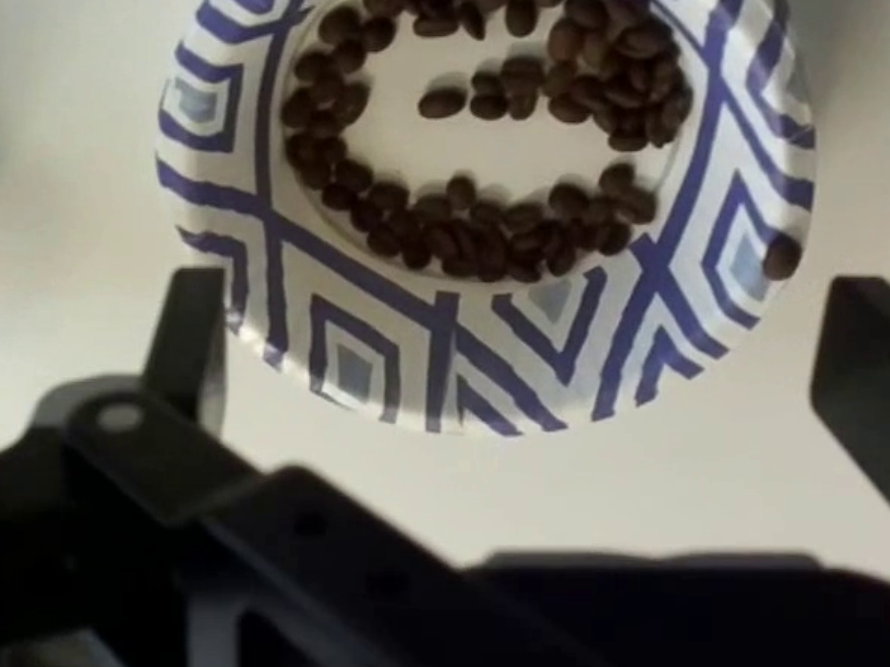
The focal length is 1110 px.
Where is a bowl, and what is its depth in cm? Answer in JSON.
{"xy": [445, 355], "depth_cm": 28.1}
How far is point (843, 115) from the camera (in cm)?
26.2
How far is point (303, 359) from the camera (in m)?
0.269
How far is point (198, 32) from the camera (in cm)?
23.4
